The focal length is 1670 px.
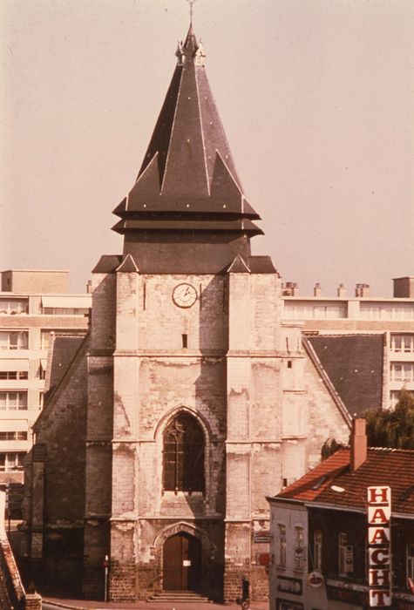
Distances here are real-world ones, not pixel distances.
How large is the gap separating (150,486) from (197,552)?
10.3ft

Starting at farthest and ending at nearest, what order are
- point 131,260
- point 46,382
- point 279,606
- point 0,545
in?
point 46,382
point 131,260
point 279,606
point 0,545

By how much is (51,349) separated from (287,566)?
91.3ft

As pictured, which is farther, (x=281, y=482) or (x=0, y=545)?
(x=281, y=482)

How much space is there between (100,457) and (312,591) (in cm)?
1502

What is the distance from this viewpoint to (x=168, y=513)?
2527 inches

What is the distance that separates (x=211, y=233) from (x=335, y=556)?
18.5 metres

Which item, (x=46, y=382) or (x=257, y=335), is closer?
(x=257, y=335)

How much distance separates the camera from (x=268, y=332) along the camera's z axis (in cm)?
6450

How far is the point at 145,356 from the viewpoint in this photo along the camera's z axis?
2539 inches

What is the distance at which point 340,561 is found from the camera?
5006cm

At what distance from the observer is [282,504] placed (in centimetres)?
5559

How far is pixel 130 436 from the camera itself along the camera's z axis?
63.7 m

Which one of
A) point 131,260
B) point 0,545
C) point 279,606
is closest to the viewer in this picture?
point 0,545

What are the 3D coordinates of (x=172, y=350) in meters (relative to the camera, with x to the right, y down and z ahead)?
(-1.35, 1.78, 64.69)

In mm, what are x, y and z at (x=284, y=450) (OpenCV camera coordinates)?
(3177, 5980, 68250)

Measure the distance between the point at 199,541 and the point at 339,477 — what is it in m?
12.1

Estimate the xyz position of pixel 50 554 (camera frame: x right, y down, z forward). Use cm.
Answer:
(-634, 1010, 6738)

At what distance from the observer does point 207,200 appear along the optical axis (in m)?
65.1

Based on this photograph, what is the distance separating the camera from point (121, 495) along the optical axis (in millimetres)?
63562

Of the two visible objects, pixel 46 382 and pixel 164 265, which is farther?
pixel 46 382

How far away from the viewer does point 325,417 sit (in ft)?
241

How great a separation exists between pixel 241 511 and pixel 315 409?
35.0 ft
